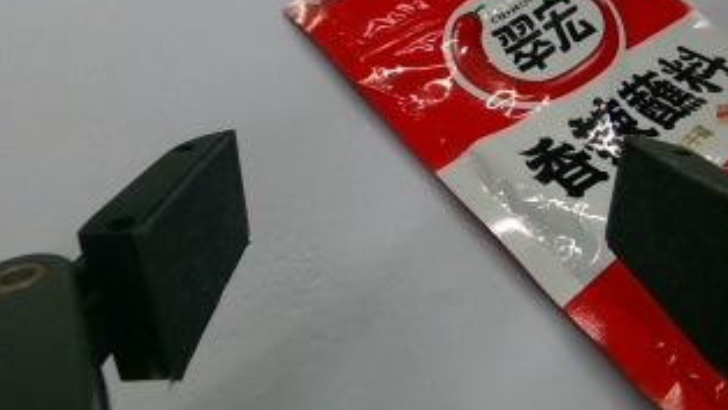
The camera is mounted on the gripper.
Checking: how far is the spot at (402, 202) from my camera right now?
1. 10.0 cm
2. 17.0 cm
2. 17.0 cm
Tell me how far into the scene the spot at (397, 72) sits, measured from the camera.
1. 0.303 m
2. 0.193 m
2. 0.193 m
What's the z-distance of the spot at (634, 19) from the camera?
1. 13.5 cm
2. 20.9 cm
2. 20.9 cm
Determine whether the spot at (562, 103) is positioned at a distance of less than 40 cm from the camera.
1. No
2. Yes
2. Yes
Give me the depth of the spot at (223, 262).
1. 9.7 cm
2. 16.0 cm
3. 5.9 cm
1. 9.7 cm
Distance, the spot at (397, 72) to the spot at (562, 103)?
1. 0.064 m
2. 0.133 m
1. 0.064 m
